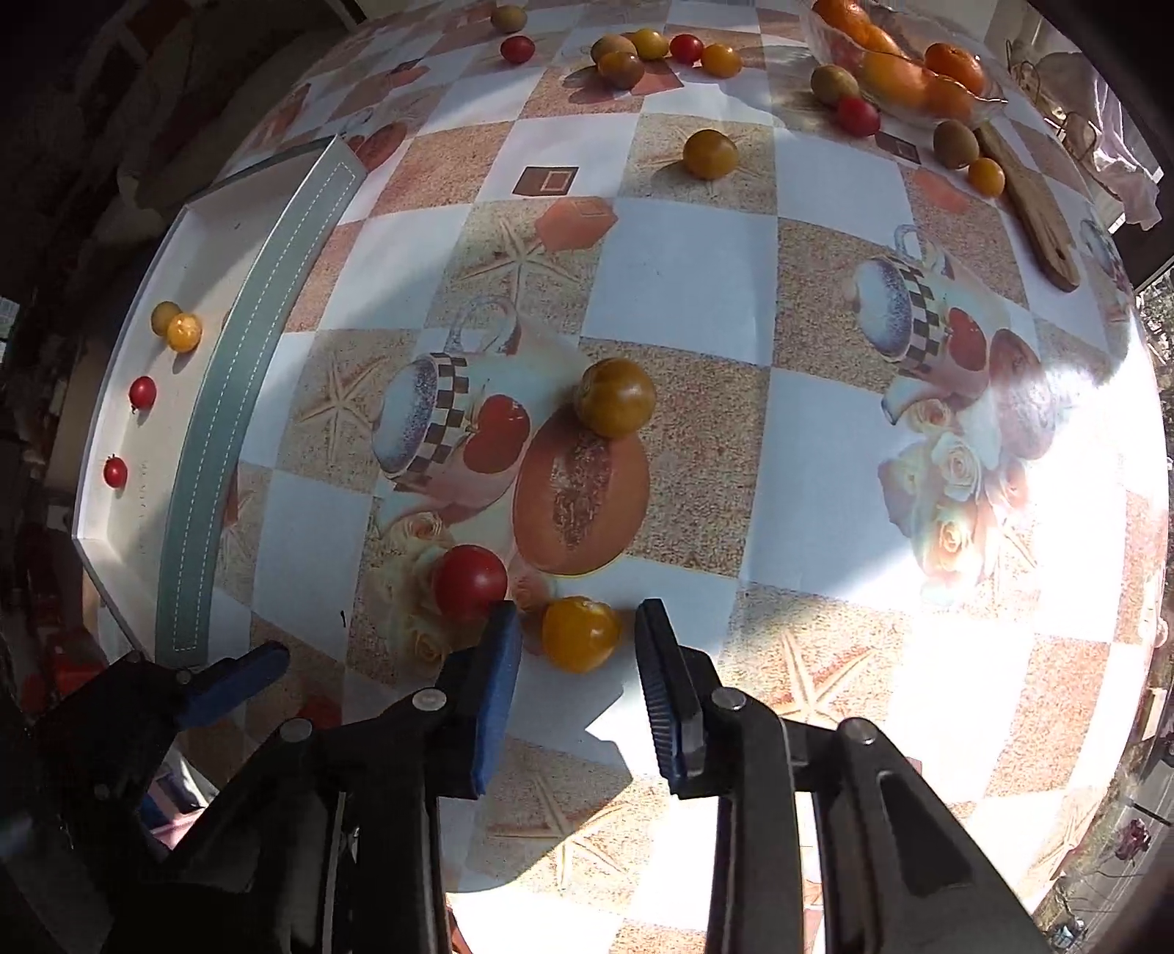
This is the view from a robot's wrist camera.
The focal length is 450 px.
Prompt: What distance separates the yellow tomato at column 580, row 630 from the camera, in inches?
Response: 4.6 inches

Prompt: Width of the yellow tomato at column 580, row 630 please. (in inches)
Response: 0.8 inches

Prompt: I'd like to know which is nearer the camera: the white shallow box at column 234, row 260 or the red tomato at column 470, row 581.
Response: the red tomato

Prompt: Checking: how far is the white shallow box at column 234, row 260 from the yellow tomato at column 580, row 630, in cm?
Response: 31.1 centimeters

